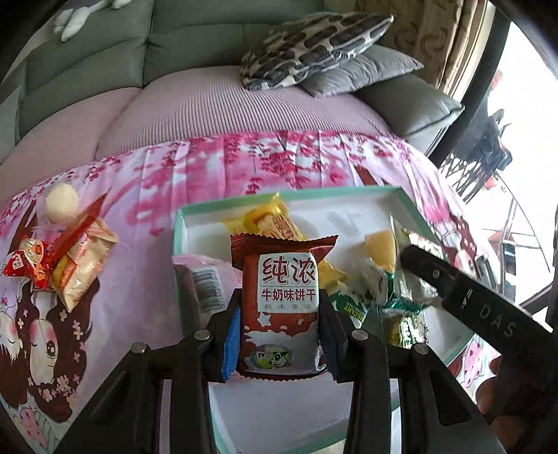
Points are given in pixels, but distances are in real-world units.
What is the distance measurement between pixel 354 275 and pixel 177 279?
6.62 inches

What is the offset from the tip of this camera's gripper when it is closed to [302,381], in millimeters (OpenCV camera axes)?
(20, 82, 20)

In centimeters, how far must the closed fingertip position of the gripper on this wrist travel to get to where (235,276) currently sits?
4.1

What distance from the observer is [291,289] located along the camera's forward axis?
0.105 meters

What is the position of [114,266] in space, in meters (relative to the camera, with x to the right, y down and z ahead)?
(-0.172, 0.028, 0.176)

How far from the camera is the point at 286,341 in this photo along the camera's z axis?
0.315 feet

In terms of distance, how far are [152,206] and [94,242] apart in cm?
8.6

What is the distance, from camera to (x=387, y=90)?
460 millimetres

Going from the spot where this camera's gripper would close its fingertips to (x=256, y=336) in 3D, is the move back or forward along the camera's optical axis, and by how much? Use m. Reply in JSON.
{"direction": "back", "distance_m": 0.034}

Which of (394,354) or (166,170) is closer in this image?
(394,354)

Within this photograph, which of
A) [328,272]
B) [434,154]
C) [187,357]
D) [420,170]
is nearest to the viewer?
[187,357]

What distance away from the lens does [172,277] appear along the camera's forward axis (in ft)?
0.604

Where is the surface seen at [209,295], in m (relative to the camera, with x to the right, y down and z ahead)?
(-0.048, 0.038, 0.140)

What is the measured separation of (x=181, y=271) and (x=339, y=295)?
0.422ft

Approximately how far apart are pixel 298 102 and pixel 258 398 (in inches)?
20.65

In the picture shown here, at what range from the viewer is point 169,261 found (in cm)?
19.2

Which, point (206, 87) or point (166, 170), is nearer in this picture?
point (166, 170)

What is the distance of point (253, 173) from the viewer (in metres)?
0.274

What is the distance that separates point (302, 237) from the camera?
0.164 m

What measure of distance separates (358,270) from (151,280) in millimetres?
210

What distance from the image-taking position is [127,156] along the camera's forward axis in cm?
26.7

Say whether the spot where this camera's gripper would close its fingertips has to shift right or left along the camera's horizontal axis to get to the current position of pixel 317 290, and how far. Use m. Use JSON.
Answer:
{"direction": "right", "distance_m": 0.020}

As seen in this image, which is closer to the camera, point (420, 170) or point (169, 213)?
point (169, 213)

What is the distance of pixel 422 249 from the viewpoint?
0.404 feet

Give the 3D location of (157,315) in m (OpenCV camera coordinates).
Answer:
(-0.108, 0.067, 0.162)

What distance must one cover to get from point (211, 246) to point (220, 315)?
122 millimetres

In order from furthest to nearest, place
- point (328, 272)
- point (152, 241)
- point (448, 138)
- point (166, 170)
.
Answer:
point (448, 138) > point (166, 170) > point (152, 241) > point (328, 272)
